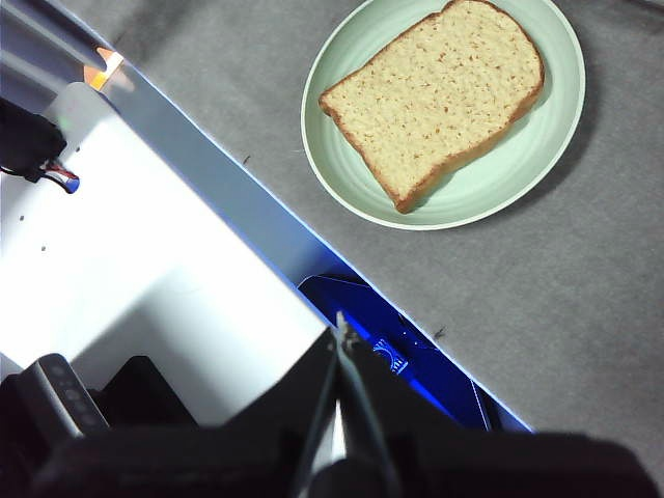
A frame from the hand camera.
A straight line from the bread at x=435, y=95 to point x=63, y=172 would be 14.6 inches long.
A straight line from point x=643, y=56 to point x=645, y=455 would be 10.0 inches long.
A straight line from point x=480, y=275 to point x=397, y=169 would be 3.7 inches long.
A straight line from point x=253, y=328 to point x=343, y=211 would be 4.6 inches long.
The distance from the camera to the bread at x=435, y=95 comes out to 13.3 inches.
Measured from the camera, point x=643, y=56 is 12.3 inches away.
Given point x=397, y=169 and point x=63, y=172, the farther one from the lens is point x=63, y=172.
